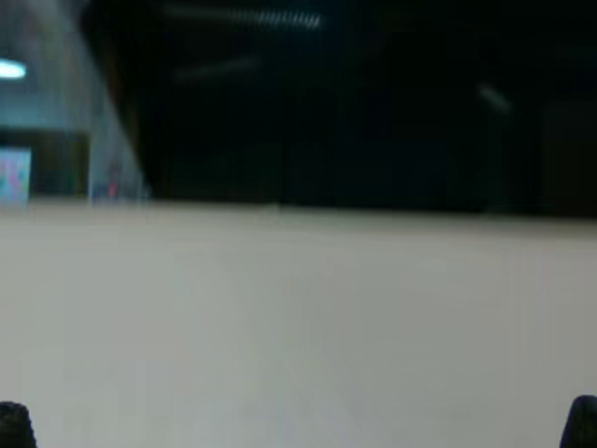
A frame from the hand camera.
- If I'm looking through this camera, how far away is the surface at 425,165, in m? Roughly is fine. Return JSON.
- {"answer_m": 0.72}
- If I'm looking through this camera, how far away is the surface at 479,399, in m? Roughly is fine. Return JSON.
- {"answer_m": 0.69}
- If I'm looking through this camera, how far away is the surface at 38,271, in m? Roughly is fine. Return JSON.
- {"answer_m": 0.59}
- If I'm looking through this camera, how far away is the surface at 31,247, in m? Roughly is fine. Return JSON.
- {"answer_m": 0.59}
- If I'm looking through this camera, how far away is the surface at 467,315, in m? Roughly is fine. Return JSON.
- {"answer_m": 0.69}
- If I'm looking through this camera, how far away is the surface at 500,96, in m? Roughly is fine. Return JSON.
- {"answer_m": 0.74}
